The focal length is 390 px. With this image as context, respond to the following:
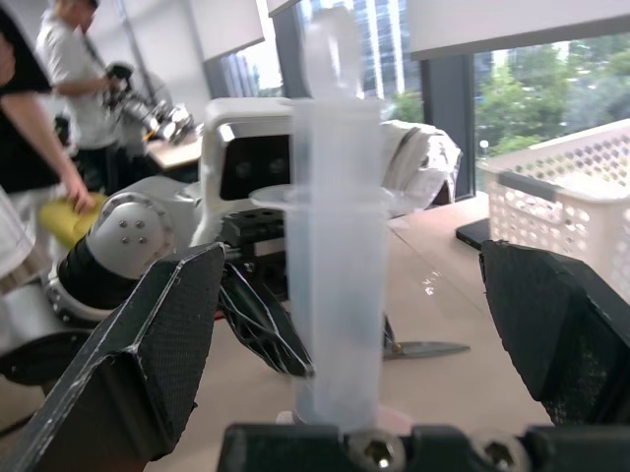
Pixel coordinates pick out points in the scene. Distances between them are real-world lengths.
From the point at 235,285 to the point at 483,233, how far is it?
40.4cm

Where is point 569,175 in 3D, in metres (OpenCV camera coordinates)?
(0.310, -0.073, 0.457)

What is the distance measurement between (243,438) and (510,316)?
6.6 cm

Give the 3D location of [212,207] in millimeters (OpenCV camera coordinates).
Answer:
(-46, -14, 187)

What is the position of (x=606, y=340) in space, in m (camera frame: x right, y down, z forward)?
(0.047, 0.017, 0.061)

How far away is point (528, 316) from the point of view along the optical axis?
7.9 centimetres

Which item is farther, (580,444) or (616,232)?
(616,232)

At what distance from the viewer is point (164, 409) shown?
0.066 meters

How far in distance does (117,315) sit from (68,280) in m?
0.233

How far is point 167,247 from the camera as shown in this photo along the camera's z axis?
0.255 metres

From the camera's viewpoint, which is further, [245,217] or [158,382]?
[245,217]

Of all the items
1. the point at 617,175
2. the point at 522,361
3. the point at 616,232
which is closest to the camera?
the point at 522,361

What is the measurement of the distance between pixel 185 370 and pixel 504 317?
7.1 cm

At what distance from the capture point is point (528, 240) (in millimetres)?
389

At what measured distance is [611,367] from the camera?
0.060m

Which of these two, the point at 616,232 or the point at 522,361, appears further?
the point at 616,232

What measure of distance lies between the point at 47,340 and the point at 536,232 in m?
0.418

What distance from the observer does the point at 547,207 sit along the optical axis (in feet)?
1.116

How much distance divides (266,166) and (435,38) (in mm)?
833

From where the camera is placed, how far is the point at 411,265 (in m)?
0.470

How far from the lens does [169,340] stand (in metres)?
0.069

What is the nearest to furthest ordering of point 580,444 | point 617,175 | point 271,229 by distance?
1. point 580,444
2. point 271,229
3. point 617,175

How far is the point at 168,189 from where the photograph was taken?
0.264m
